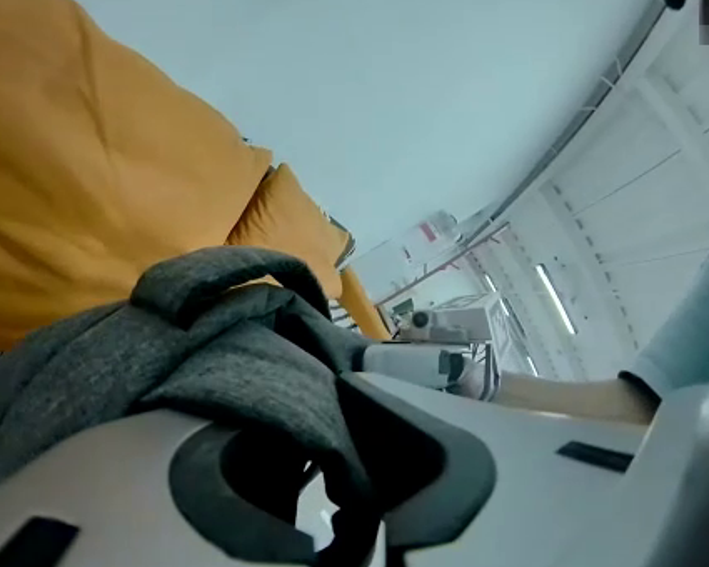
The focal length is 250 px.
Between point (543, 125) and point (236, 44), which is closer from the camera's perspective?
point (236, 44)

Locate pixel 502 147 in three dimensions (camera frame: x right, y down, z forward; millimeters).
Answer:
(937, -796, 1309)

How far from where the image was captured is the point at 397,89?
1.708 ft

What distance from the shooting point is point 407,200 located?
4.381 ft

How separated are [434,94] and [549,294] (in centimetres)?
398.4

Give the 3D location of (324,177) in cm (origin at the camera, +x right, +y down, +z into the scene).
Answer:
(-9.0, -32.9, 73.0)

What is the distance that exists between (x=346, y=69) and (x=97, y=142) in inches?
18.25

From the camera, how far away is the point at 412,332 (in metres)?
0.285

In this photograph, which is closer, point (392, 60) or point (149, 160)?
point (149, 160)

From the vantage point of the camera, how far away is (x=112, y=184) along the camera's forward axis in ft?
0.570

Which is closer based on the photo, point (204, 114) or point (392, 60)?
point (204, 114)

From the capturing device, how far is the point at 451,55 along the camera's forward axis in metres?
0.481

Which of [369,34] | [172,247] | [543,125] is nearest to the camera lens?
[172,247]

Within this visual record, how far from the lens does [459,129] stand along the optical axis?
867mm

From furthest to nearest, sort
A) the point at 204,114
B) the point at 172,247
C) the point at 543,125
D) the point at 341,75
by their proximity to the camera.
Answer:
the point at 543,125, the point at 341,75, the point at 172,247, the point at 204,114

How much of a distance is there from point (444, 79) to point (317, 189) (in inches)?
20.34

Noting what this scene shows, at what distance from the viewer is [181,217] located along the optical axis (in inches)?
10.94

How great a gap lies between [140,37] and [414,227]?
1895mm

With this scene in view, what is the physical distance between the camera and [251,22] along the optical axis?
228 mm

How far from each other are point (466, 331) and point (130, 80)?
0.422 metres

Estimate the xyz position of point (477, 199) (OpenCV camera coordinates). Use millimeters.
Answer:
(1234, -795, 2293)

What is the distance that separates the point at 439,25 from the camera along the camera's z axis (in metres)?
0.378

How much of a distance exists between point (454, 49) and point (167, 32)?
0.645 metres
